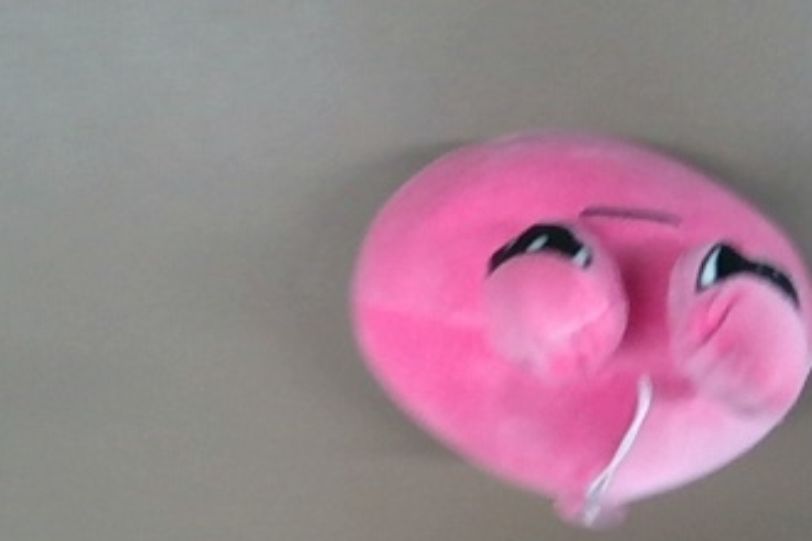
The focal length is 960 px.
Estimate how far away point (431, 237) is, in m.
0.362
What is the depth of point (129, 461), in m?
0.490
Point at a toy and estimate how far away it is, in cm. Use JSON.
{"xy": [586, 315], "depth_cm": 29.0}
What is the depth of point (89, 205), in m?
0.462
